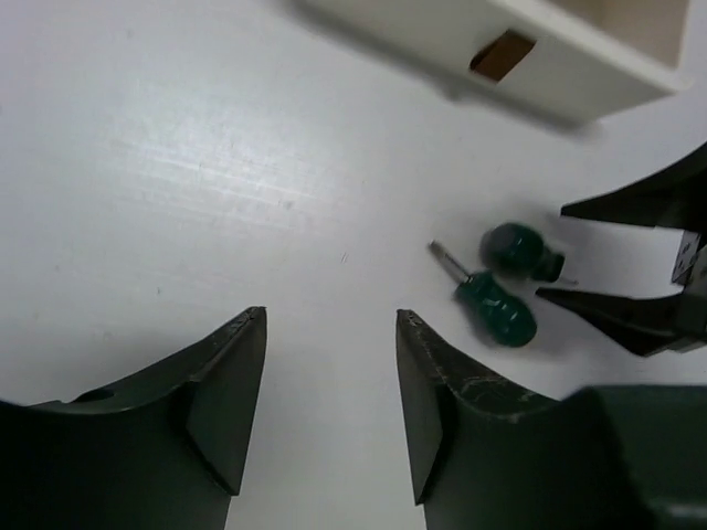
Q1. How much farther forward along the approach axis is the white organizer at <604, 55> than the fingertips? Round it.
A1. 7 inches or so.

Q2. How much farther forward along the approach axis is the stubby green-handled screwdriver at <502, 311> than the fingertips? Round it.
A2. 3 inches or so.

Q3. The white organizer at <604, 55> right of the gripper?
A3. Yes

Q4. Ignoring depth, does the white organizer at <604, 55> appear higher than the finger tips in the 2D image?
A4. Yes.

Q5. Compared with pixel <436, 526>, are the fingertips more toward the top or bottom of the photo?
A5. The fingertips are closer to the top edge than pixel <436, 526>.

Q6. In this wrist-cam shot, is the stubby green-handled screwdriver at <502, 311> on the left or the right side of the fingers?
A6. I'm going with right.

